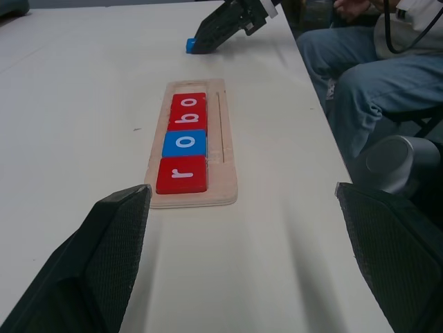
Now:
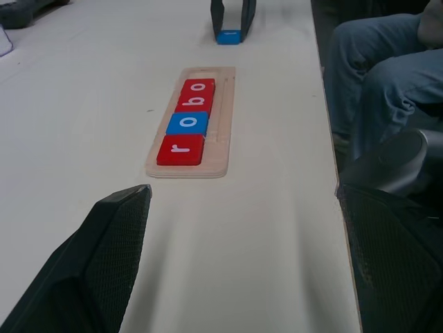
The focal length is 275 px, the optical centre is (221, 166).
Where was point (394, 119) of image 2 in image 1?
[363, 124]
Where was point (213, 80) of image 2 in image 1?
[204, 94]
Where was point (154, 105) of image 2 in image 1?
[141, 124]
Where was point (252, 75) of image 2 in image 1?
[242, 88]
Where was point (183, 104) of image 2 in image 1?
[175, 122]
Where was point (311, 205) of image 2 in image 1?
[336, 228]
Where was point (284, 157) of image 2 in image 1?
[295, 176]
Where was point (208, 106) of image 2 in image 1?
[204, 123]
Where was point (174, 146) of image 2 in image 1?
[175, 171]
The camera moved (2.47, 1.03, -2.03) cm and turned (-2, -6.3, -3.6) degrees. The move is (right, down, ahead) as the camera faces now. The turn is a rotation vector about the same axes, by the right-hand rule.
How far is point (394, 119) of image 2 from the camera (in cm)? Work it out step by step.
Match in image 1: (363, 124)
Lens distortion: small
With the camera's turn undone = (363, 124) rotated by (2, 6.3, 3.6) degrees = (408, 122)
Parallax in x = 408 - 394 = 14 px
Pixels from centre = 408 - 221 = 187 px
Depth = (focal length * move right - pixels from centre * move ahead) / parallax = (275 * 2.47 - 187 * (-2.03)) / 14 = (679.25 - (-379.61)) / 14 = 1058.86 / 14 = 75.6 cm
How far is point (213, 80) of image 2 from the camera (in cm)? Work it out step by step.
Match in image 1: (204, 94)
Lens distortion: small
With the camera's turn undone = (204, 94) rotated by (2, 6.3, 3.6) degrees = (239, 84)
Parallax in x = 239 - 213 = 26 px
Pixels from centre = 239 - 221 = 18 px
Depth = (focal length * move right - pixels from centre * move ahead) / parallax = (275 * 2.47 - 18 * (-2.03)) / 26 = (679.25 - (-36.54)) / 26 = 715.79 / 26 = 27.5 cm
